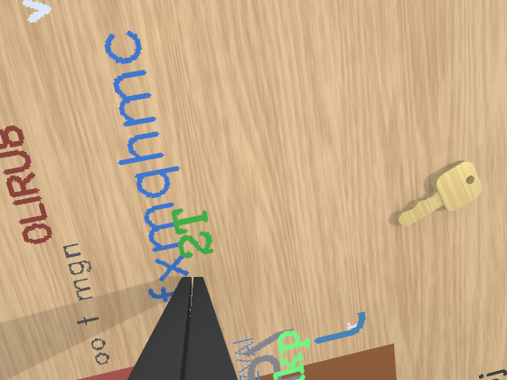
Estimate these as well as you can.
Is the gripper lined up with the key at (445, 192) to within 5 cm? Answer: No
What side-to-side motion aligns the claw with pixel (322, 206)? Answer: About 5.8 cm to the right.
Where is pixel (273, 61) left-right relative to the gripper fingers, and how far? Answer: About 3.4 cm to the right, I think.
